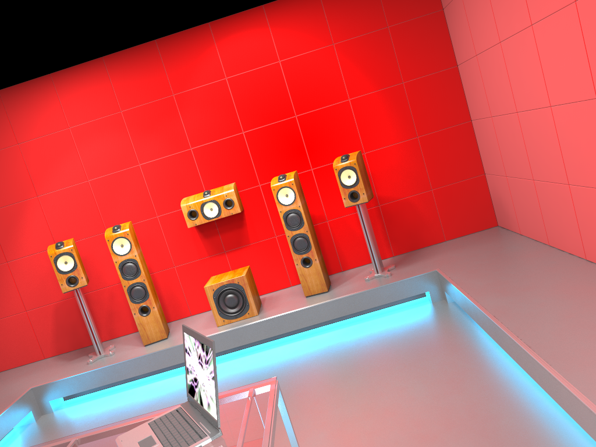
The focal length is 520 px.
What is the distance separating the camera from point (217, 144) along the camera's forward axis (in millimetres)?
4693

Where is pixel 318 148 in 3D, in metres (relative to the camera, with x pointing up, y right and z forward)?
(0.68, 0.19, 4.69)

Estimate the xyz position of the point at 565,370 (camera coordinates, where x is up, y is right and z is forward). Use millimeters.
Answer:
(-613, 1116, 2154)

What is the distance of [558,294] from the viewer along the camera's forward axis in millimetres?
2913

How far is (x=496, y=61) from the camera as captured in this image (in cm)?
375

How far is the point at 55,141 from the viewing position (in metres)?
4.70

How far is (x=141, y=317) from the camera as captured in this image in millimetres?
4352

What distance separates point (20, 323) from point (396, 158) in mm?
3886

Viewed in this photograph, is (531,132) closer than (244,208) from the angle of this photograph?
Yes

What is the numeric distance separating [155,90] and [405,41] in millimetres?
2273

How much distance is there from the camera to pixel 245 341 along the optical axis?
413cm

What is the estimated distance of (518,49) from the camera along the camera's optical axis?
335cm

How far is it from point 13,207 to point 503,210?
4452 mm

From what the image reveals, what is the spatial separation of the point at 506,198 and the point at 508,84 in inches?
43.0

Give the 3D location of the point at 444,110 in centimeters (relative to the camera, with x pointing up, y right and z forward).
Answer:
(102, 131, 463)

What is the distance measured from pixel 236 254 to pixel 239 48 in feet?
6.11

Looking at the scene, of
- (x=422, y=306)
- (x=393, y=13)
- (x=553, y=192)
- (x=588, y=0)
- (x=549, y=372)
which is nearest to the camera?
(x=549, y=372)

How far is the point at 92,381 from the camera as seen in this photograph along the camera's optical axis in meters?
4.19

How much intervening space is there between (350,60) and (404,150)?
3.06 ft

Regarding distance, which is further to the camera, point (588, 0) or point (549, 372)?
point (588, 0)

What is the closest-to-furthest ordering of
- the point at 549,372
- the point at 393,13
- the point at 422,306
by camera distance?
the point at 549,372 < the point at 422,306 < the point at 393,13

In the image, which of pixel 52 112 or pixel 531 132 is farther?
pixel 52 112

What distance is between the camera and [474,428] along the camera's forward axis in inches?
93.4
